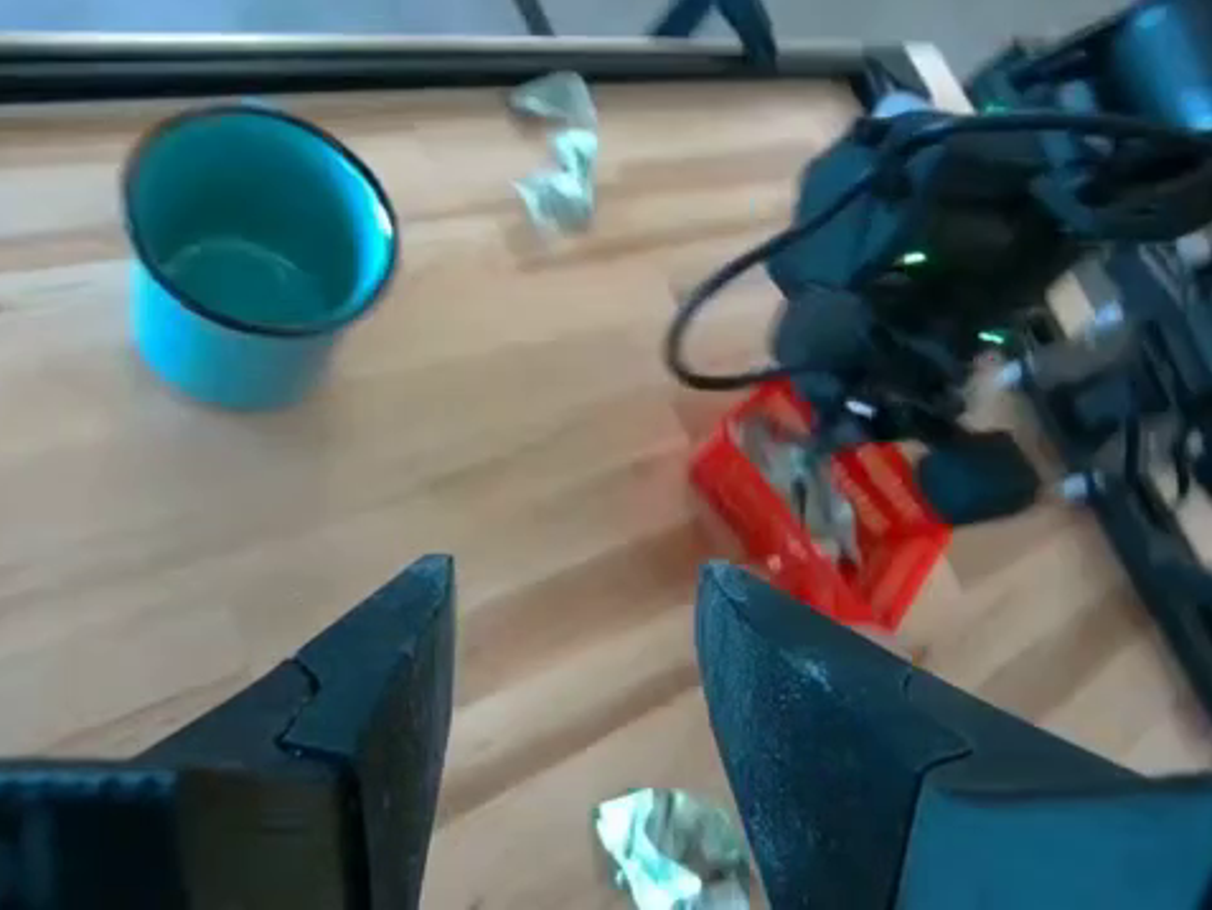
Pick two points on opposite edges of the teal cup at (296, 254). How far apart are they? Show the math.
Actual size ≈ 10.5 cm
Edges: (135, 264), (393, 248)
Apparent size = √((393 - 135)² + (264 - 248)²) = 258 px
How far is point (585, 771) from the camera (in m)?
0.414
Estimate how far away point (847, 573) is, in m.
0.529
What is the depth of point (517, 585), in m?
0.436
